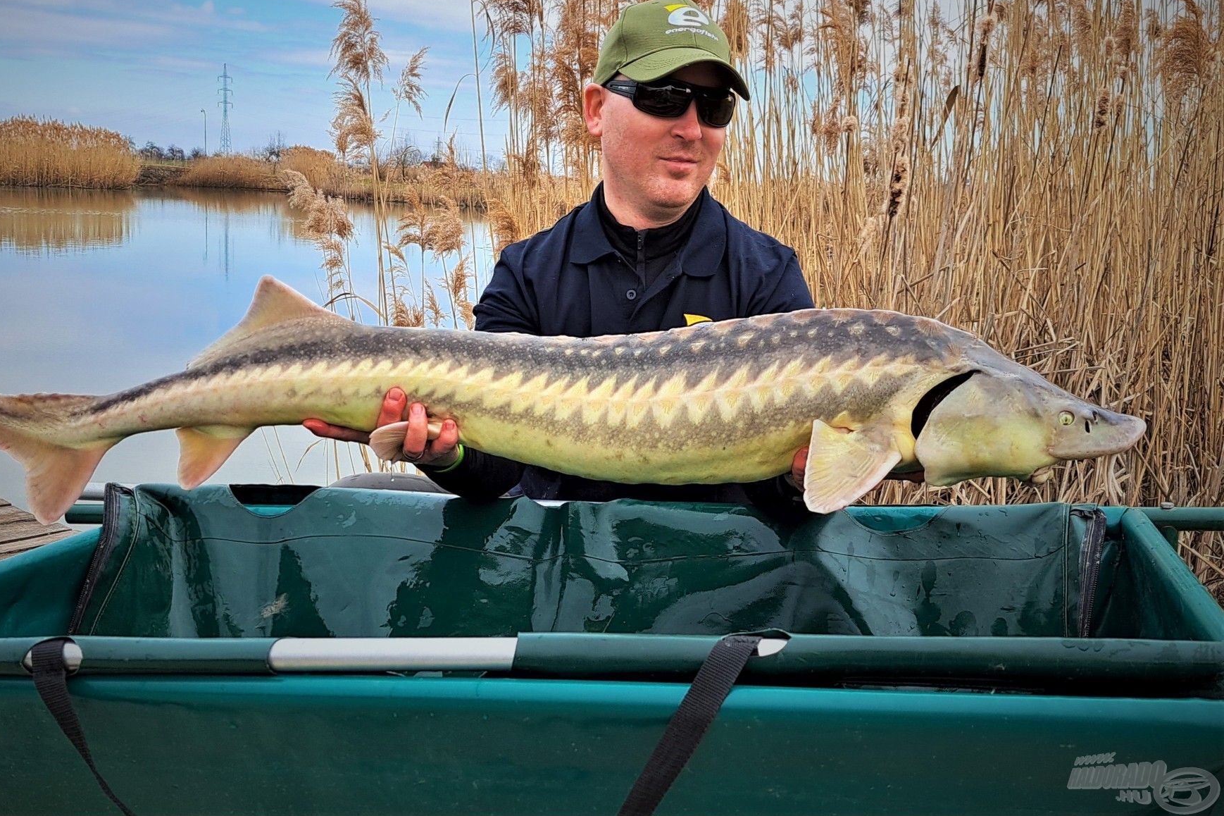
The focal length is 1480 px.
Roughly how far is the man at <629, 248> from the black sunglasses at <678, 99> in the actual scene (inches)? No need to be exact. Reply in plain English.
The actual distance between the man at <629, 248> and the black sunglasses at <678, 99> is close to 8 inches.
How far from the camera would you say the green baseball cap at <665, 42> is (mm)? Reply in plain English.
The depth of the green baseball cap at <665, 42> is 1568 millimetres.
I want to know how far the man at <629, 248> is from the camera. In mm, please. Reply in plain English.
The man at <629, 248> is at a depth of 1680 millimetres.
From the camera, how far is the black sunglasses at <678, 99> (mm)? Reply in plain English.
The black sunglasses at <678, 99> sits 1567 millimetres from the camera.
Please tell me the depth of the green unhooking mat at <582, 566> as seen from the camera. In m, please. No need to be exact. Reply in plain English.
Looking through the camera, the green unhooking mat at <582, 566> is about 1.53 metres away.
